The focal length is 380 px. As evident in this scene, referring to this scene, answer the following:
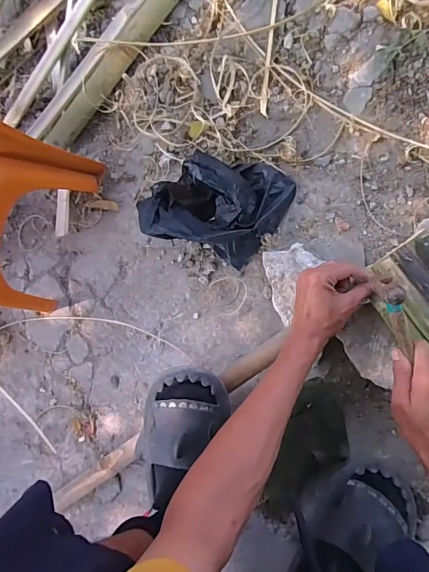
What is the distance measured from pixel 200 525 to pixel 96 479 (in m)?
0.40

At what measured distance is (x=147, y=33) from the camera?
67.7 centimetres

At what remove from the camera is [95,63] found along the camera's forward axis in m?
0.67

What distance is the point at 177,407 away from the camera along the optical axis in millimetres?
554

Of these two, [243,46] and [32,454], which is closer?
[243,46]

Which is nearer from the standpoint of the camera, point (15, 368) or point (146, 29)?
point (146, 29)

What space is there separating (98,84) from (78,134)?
4.16 inches

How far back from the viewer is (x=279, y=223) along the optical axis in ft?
2.12

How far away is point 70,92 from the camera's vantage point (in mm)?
715

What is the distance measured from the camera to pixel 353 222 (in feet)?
2.04

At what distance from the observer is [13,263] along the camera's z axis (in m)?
0.76

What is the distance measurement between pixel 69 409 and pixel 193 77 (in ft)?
2.13

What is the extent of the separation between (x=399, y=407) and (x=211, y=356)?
307 mm

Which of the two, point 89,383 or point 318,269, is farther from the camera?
point 89,383

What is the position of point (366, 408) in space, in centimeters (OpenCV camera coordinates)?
(24.8, 20.1, 61.9)

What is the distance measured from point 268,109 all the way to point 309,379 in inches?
18.15

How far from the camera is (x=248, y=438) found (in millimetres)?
417

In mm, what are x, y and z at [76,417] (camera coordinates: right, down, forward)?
(-262, 251, 722)

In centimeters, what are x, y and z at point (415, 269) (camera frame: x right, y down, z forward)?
(28.4, -2.4, 53.4)

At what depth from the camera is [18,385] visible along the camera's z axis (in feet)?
2.48

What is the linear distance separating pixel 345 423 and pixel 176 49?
71.0 centimetres

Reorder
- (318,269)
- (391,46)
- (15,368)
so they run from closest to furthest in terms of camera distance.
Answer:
(318,269), (391,46), (15,368)

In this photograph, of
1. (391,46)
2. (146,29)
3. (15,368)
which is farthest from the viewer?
(15,368)
